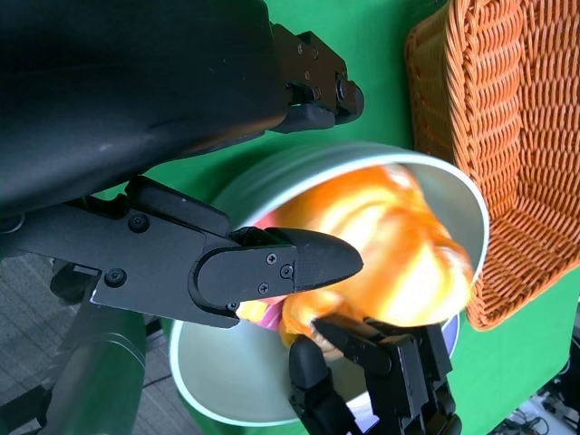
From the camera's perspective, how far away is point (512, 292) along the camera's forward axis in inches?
13.38

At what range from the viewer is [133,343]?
461 mm

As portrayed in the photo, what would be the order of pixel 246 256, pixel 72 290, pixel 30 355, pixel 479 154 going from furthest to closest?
pixel 30 355 > pixel 72 290 > pixel 479 154 > pixel 246 256

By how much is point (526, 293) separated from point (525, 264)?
33 millimetres

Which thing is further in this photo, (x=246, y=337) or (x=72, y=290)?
(x=72, y=290)

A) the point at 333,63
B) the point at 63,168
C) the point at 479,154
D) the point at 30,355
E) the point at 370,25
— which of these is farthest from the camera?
the point at 30,355

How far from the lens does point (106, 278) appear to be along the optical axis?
99 mm

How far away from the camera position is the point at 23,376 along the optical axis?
950mm

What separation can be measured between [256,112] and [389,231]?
0.12 meters

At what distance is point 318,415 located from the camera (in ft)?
0.82

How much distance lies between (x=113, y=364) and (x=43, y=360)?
2.478 feet

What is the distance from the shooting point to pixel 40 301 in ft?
2.93

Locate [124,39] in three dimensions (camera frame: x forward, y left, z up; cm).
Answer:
(6.9, 3.4, 3.5)

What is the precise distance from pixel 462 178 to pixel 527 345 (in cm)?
51.3

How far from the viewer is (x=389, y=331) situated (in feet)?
0.69

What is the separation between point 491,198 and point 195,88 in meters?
0.37

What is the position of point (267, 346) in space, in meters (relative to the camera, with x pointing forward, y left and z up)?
(0.292, 0.023, -0.105)

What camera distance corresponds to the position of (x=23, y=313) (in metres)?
0.89

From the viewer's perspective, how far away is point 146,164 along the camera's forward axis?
0.08m

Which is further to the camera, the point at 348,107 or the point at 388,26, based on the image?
the point at 388,26

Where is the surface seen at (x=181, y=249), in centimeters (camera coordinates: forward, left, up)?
(10.9, 3.5, -1.0)

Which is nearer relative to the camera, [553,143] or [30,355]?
[553,143]

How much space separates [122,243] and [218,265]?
0.098ft
